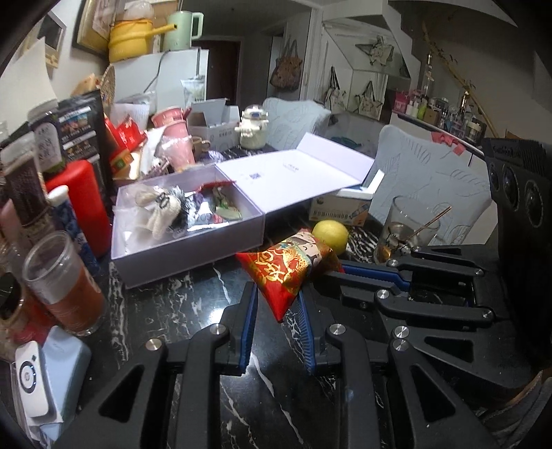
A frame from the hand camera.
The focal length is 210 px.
The nearer to the camera, of the red-and-gold foil snack pouch @ (x=279, y=269) and the open lilac cardboard box @ (x=186, y=263), is the red-and-gold foil snack pouch.
When pixel (x=207, y=140) and pixel (x=243, y=278) are compared by camera distance, the farther is pixel (x=207, y=140).
When pixel (x=365, y=141) and pixel (x=268, y=352) are compared by distance to the camera, the closer is pixel (x=268, y=352).
Along the camera's viewing axis, pixel (x=268, y=63) is 242.0 cm out.
In this image, the depth of pixel (x=317, y=89) is roughly 172.6 cm.
In the real scene, the open lilac cardboard box @ (x=186, y=263) and the red-and-gold foil snack pouch @ (x=279, y=269) are separated by 20.4 cm, point to point.
